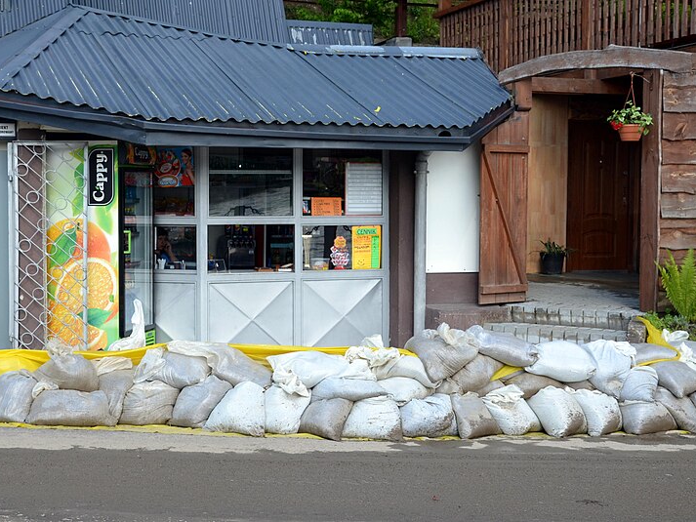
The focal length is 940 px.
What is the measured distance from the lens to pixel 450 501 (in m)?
5.69

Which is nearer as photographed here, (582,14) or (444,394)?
(444,394)

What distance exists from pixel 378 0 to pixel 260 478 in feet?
47.5

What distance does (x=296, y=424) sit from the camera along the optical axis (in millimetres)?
7194

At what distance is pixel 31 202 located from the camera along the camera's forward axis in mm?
9079

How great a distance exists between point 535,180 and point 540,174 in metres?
0.14

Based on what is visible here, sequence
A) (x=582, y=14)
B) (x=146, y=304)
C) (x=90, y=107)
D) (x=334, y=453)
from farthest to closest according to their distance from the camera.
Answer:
(x=582, y=14) → (x=146, y=304) → (x=90, y=107) → (x=334, y=453)

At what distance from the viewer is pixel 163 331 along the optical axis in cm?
1003

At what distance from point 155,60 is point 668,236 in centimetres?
568

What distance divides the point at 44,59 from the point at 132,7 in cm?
243

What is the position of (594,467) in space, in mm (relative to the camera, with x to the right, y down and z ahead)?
(1700, 1425, 6480)

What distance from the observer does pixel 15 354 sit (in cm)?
774

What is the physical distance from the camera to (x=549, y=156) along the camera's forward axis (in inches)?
586

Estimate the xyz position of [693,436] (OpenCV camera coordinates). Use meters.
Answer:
(2.77, 1.41, 7.55)

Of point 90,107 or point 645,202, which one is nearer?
point 90,107

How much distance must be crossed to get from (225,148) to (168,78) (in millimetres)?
1085

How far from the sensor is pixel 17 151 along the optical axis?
8.96 m

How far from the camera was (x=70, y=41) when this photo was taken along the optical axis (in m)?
9.32

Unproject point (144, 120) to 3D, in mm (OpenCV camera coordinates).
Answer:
(-1832, -1268, 8426)

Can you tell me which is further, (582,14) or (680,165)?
(582,14)

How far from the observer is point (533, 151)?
14.7 metres

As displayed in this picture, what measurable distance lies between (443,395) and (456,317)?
2803mm

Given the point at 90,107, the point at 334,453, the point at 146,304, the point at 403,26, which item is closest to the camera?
the point at 334,453
